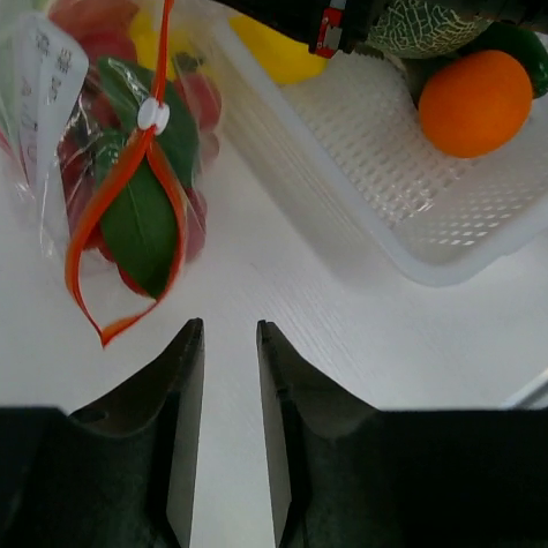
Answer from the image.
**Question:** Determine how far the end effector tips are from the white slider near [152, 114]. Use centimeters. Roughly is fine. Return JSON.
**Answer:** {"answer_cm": 13}

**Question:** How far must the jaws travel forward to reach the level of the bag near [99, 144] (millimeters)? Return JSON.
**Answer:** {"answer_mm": 112}

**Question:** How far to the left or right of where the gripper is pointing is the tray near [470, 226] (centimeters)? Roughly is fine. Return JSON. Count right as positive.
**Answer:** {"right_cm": 16}

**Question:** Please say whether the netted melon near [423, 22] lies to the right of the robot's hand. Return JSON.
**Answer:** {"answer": true}

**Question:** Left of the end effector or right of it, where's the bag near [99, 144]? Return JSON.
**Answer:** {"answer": "left"}

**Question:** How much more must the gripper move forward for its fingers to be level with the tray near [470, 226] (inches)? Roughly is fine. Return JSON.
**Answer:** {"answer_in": 6}

